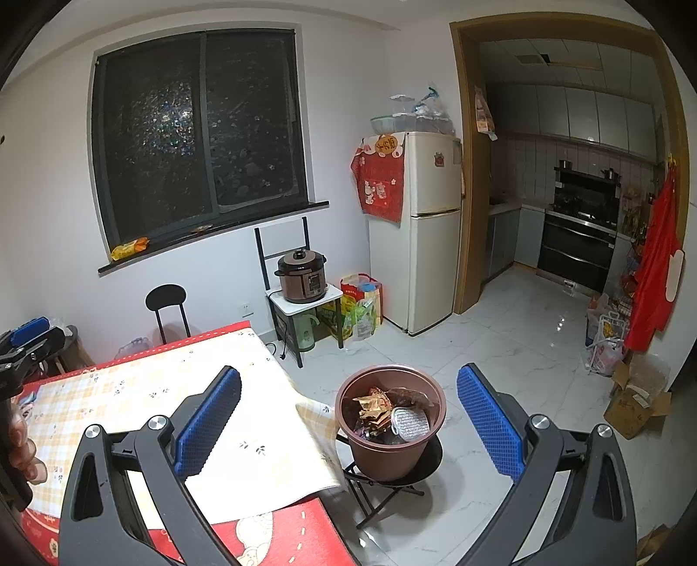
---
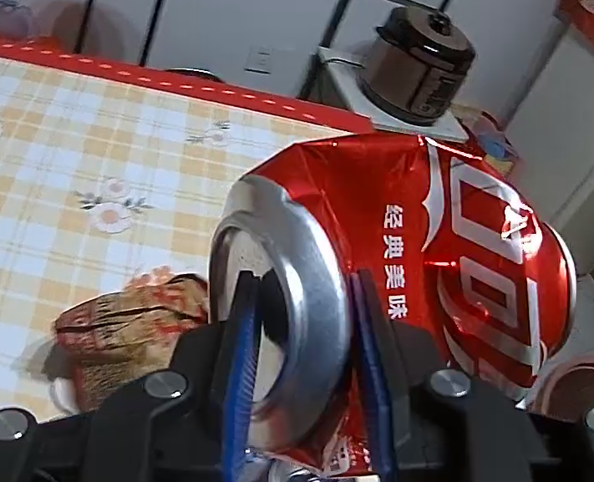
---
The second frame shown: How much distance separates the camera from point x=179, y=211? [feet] 1.6 feet.
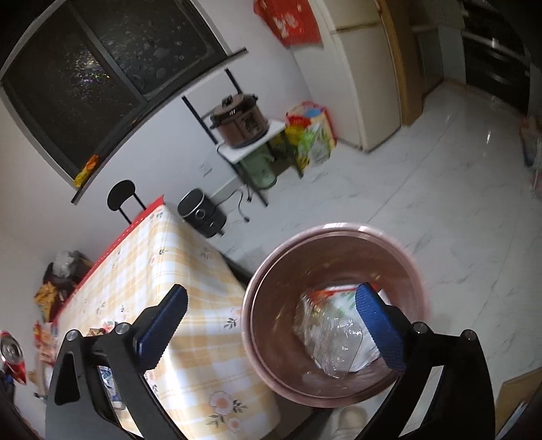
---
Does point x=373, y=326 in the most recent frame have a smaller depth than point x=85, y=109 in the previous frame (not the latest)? Yes.
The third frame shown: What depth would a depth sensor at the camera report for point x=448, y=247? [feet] 2.5 feet.
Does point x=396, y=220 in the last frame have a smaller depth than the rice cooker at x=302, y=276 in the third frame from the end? Yes.
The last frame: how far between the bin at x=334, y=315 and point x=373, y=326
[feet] 0.9 feet.
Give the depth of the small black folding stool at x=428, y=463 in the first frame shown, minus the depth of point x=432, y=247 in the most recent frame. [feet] -0.5 feet.
